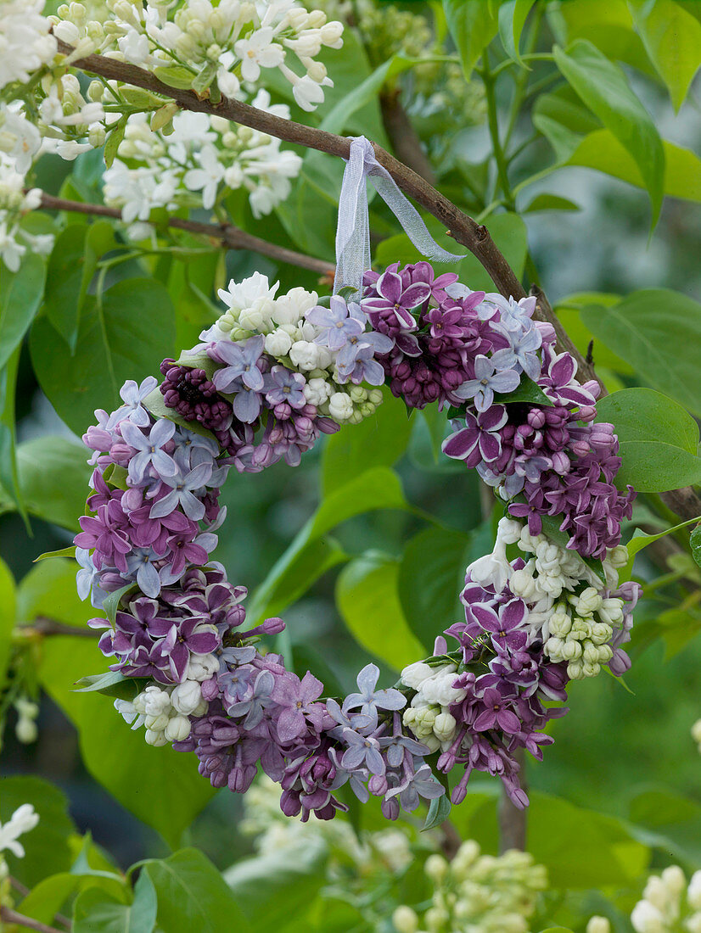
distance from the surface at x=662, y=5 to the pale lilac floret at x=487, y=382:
22.9 centimeters
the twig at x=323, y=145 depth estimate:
48.4 centimeters
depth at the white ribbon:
50.3 centimeters
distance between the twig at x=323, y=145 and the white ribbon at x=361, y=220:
3.3 centimeters
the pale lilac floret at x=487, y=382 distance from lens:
47.2 centimeters
